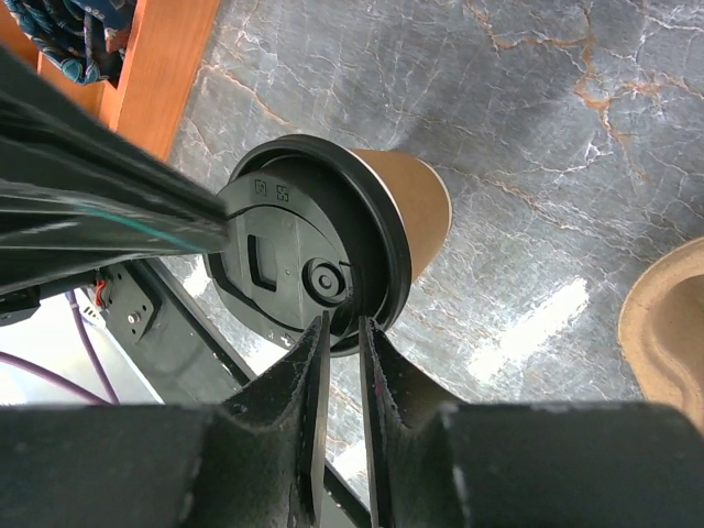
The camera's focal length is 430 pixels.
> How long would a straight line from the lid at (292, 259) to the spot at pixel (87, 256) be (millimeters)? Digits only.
62
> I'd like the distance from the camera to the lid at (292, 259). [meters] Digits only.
0.152
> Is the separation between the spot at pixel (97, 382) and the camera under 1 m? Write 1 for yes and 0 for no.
1
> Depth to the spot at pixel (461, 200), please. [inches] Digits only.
8.8
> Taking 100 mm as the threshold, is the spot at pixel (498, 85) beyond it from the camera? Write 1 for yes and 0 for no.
1
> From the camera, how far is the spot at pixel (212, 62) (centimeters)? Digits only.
28.3
